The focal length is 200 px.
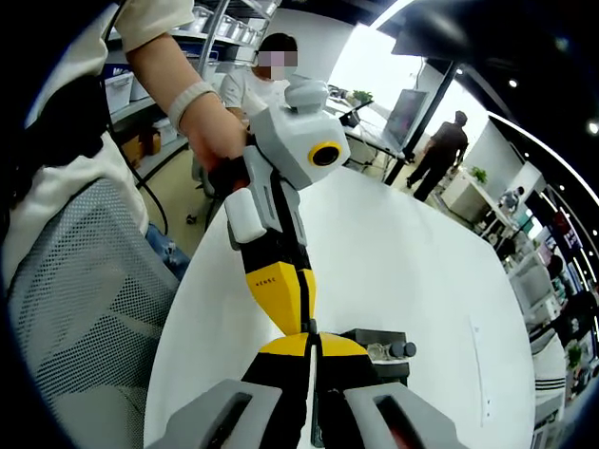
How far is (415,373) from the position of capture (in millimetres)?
205

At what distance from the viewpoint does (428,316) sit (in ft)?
0.954

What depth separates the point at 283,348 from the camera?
0.082 m

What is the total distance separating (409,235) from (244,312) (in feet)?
1.388

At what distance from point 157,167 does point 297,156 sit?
67.31 inches

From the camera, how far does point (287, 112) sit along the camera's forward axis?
0.453 ft

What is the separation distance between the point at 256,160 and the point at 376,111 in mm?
4165

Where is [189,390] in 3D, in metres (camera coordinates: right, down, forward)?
(-0.118, 0.169, 0.131)

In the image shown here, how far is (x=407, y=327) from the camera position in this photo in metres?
0.265

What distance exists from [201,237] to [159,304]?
1017mm

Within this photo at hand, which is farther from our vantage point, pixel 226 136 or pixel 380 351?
pixel 380 351

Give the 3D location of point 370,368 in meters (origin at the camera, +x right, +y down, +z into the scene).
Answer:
(0.028, 0.058, 0.062)

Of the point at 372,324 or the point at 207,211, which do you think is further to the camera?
the point at 207,211

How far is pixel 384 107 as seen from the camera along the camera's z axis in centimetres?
325.1

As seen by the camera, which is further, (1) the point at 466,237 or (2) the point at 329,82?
(2) the point at 329,82

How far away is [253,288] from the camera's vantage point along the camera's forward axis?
0.379 feet

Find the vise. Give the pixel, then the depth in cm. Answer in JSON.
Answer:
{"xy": [387, 368], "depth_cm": 16.7}

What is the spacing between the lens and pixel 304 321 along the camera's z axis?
130mm
